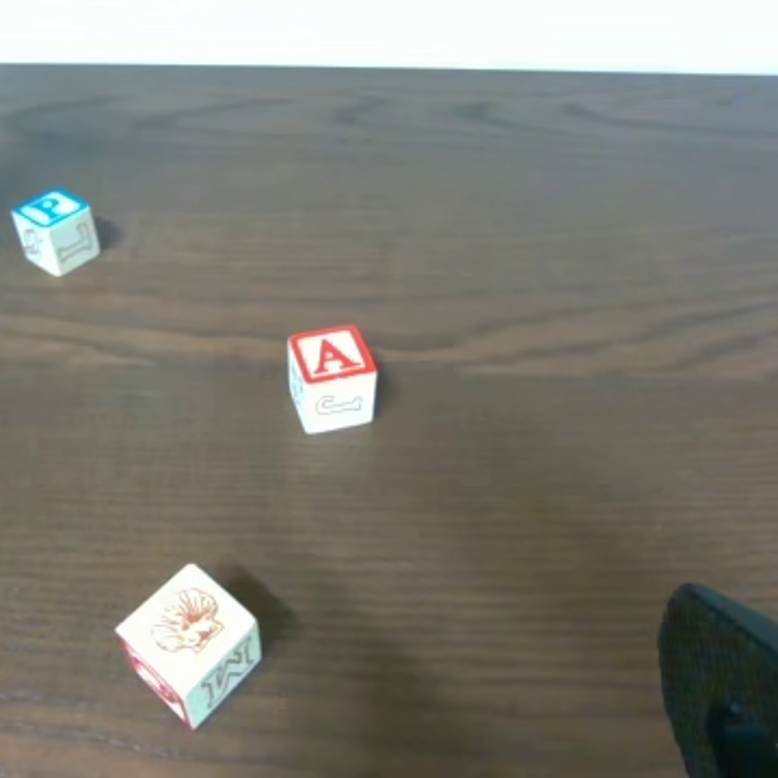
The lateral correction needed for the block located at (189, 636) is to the left.
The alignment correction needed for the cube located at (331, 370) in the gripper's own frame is 0.8 cm right and 3.9 cm down.
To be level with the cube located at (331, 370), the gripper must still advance 18.4 cm.
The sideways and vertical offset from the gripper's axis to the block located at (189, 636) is 3.5 cm left and 7.9 cm down.
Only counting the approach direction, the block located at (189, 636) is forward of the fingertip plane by 8.2 cm.
